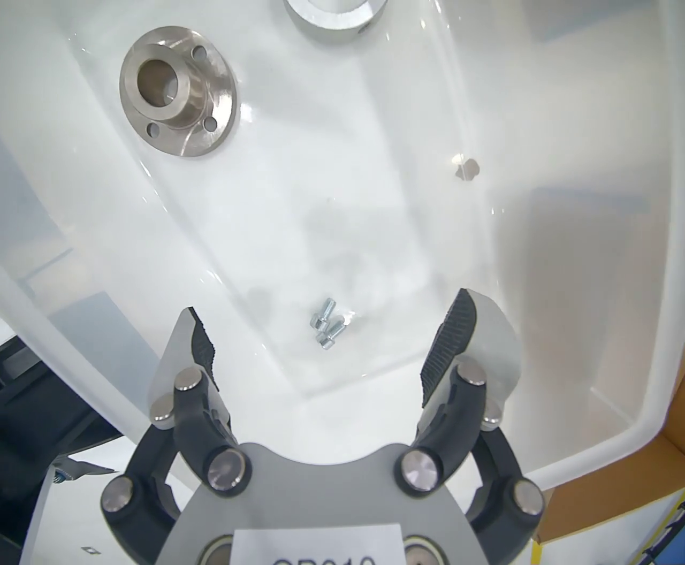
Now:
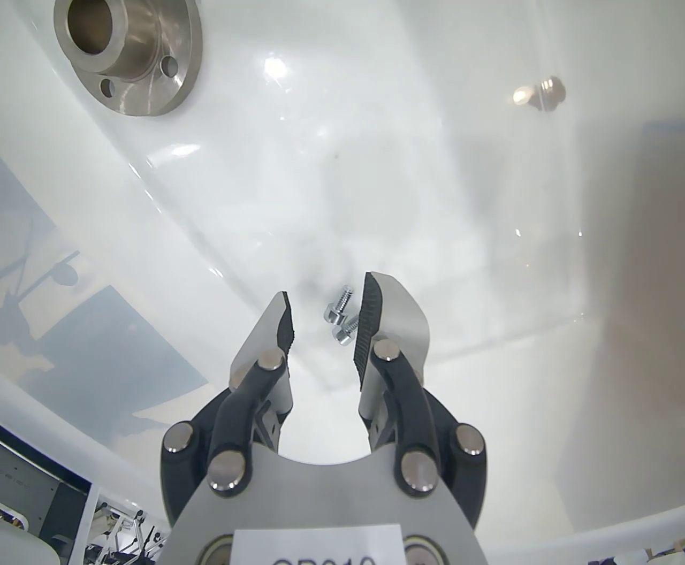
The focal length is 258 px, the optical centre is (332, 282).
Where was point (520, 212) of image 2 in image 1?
[452, 247]
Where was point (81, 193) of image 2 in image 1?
[101, 209]
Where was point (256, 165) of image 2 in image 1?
[264, 201]
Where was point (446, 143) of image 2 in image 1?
[402, 198]
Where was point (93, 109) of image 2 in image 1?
[131, 142]
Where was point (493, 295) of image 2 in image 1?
[437, 307]
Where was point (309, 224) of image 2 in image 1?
[301, 248]
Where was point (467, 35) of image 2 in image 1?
[418, 131]
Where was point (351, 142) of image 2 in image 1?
[338, 191]
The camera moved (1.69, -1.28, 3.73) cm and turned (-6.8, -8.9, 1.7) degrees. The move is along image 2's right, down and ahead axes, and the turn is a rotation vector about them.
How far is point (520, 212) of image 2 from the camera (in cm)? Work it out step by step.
Same point in image 1: (452, 247)
Lens distortion: too large to triangulate
Estimated depth ~ 11.6 cm
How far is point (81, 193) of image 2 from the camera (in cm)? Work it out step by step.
Same point in image 1: (101, 209)
Lens distortion: too large to triangulate
Estimated depth ~ 13.7 cm
